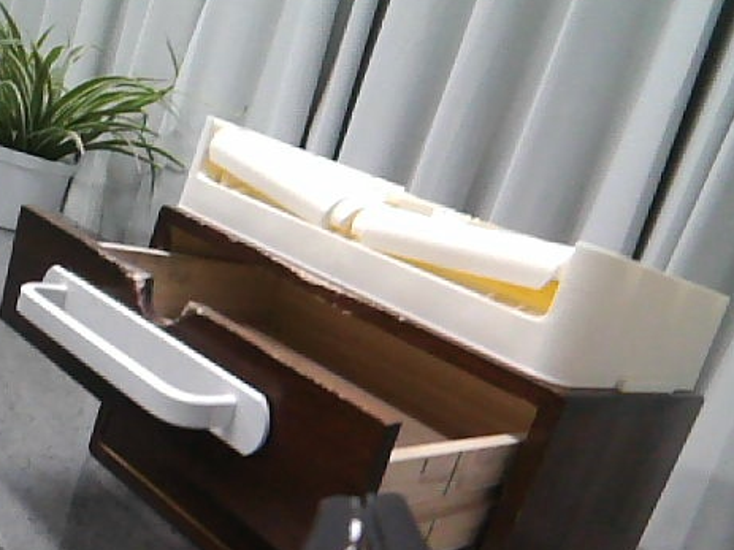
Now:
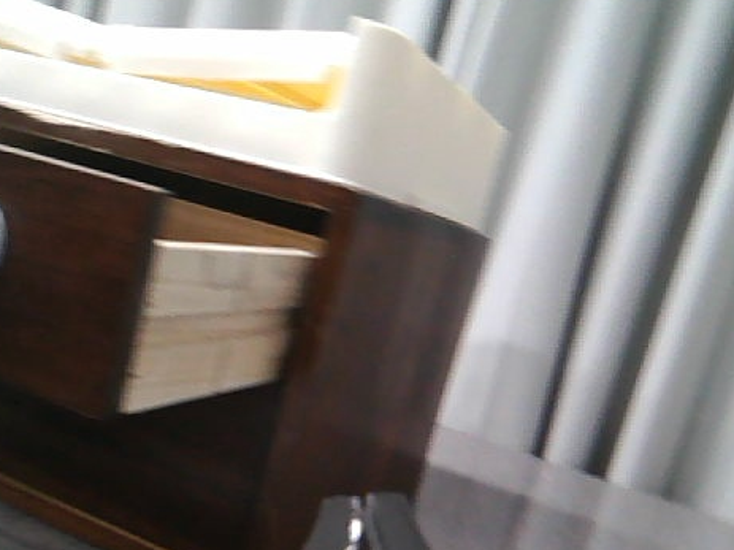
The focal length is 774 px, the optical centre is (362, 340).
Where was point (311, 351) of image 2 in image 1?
[504, 526]
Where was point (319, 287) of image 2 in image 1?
[519, 471]
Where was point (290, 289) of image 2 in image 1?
[493, 472]
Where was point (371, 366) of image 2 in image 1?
[561, 533]
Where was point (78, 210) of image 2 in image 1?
[328, 422]
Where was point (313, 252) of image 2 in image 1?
[517, 437]
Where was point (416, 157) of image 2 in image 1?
[628, 345]
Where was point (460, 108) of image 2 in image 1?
[681, 292]
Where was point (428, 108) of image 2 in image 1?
[646, 302]
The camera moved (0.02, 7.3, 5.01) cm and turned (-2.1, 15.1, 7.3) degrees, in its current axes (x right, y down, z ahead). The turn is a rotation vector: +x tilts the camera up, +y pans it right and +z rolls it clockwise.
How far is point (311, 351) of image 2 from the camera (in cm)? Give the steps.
Same point in image 1: (504, 526)
Lens distortion: small
With the camera's turn undone = (504, 526) rotated by (2.1, -15.1, -7.3) degrees = (319, 487)
Parallax in y = 487 - 351 = 136 px
Pixels from centre = 487 - 340 = 147 px
Depth = (focal length · move down - pixels from centre · move ahead) / parallax = (774 · 7.3 - 147 · 5.01) / 136 = (5650.2 - 736.47) / 136 = 4913.73 / 136 = 36.1 cm
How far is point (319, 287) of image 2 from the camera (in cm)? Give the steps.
Same point in image 1: (519, 471)
Lens distortion: small
With the camera's turn undone = (519, 471) rotated by (2.1, -15.1, -7.3) degrees = (326, 432)
Parallax in y = 432 - 287 = 145 px
Pixels from centre = 432 - 340 = 92 px
Depth = (focal length · move down - pixels from centre · move ahead) / parallax = (774 · 7.3 - 92 · 5.01) / 145 = (5650.2 - 460.92) / 145 = 5189.28 / 145 = 35.8 cm
